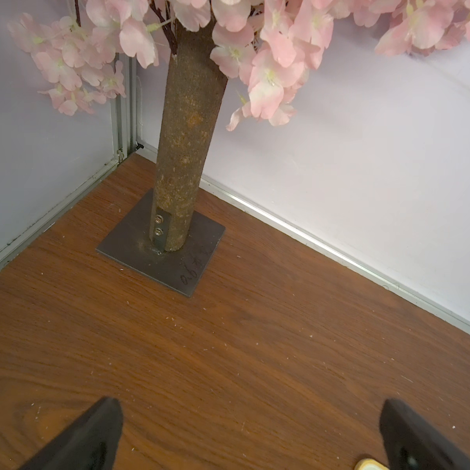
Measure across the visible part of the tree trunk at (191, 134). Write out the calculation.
True size ≈ 5.1 cm
Edge pixels: (160, 131), (211, 137)
Size in pixels = sqrt((211 - 160)^2 + (137 - 131)^2) = 51 px
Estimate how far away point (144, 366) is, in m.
0.305
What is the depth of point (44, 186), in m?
0.391
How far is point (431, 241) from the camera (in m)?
0.474
